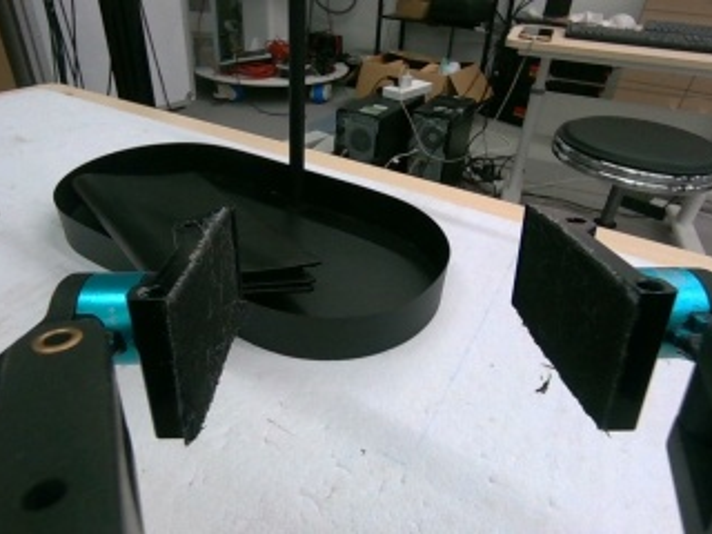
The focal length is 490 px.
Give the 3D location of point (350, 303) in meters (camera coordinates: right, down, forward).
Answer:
(-0.004, 0.023, 0.299)

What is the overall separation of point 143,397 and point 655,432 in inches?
9.63

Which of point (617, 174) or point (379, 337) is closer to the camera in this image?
point (379, 337)

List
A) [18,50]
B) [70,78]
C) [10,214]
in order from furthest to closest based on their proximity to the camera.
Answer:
1. [18,50]
2. [70,78]
3. [10,214]

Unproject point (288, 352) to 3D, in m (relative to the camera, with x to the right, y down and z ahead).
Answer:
(-0.036, 0.046, 0.257)

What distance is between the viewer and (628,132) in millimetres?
1014

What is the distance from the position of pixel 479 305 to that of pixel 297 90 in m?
0.193

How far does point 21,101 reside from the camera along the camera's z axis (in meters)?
0.603

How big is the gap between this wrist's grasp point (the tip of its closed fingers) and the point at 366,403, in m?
0.136

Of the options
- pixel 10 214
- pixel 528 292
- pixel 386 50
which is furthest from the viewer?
pixel 386 50

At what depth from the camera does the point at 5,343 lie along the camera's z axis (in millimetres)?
250

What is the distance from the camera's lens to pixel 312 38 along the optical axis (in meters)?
3.349

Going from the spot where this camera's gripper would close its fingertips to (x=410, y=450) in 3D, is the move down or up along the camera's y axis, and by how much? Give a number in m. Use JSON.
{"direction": "down", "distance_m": 0.075}

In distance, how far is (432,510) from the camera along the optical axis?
193mm

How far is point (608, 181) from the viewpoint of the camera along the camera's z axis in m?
0.926

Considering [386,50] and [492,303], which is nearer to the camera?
[492,303]

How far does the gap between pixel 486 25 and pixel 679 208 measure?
1824 millimetres

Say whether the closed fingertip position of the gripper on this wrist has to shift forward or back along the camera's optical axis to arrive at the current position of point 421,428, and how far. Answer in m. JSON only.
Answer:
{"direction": "forward", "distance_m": 0.113}

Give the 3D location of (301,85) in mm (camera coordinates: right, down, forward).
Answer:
(-38, -127, 337)

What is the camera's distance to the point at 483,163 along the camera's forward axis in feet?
7.053

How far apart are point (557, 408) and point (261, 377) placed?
14.8 cm

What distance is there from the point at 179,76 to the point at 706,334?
108.62 inches

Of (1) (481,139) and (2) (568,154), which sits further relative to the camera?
(1) (481,139)

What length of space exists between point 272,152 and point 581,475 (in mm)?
419

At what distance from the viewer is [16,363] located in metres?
0.064

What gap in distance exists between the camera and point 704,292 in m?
0.083

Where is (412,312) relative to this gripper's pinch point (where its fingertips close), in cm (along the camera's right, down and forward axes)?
(2.5, 1.8, 14.8)
